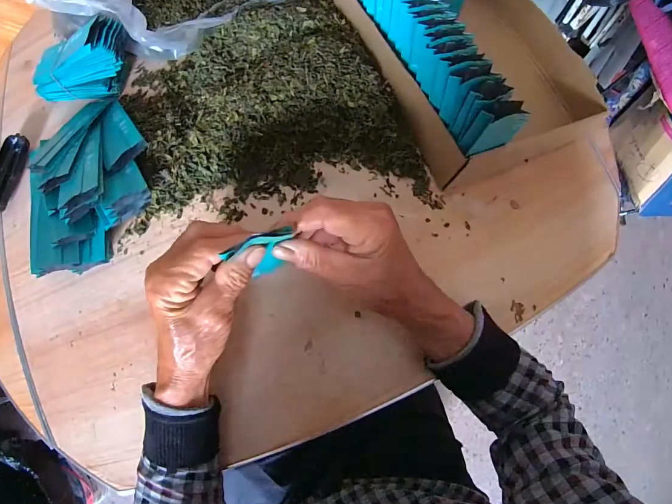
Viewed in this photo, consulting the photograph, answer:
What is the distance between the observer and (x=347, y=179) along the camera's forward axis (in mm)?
406

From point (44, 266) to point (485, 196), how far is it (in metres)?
0.513

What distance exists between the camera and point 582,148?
44.7 cm

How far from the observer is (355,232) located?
270mm

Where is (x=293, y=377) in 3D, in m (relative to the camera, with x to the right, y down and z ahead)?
(-0.042, 0.127, 0.359)

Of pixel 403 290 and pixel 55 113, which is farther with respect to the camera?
pixel 55 113

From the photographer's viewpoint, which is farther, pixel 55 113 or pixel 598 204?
pixel 598 204

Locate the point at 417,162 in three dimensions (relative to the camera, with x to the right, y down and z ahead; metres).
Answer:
(0.093, -0.101, 0.411)

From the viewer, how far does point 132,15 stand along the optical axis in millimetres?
343

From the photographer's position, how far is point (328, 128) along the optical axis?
1.291 feet

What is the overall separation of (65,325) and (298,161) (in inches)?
13.14

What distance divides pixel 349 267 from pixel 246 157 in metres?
0.188

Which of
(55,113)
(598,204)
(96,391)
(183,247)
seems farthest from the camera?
(598,204)

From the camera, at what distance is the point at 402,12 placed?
1.046 ft

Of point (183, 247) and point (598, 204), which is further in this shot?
point (598, 204)

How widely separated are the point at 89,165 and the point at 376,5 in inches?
14.24

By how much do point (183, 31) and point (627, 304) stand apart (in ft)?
5.623

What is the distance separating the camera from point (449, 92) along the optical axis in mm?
310

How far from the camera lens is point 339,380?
0.363 m

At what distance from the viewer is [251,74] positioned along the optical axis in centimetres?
37.4

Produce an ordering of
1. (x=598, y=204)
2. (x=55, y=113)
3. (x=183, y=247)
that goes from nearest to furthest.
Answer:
(x=183, y=247)
(x=55, y=113)
(x=598, y=204)

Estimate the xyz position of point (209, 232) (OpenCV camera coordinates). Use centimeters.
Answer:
(-9.5, -1.4, 26.9)

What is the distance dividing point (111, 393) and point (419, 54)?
0.482m
